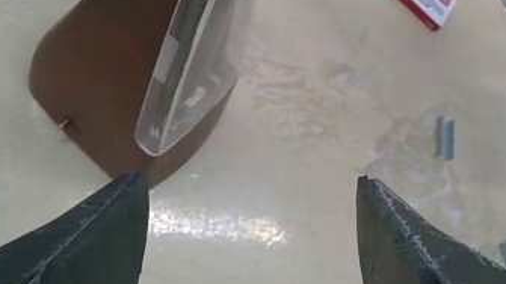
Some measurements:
Sideways, where's the brown wooden metronome @ (135, 71) compared to the fingertips?
1) 6.1 cm to the right 2) 6.1 cm to the left
2
How far ahead of the fingertips is the brown wooden metronome @ (135, 71), measured along the gripper's pointing direction?
1) 11.1 cm 2) 23.6 cm 3) 50.3 cm
1
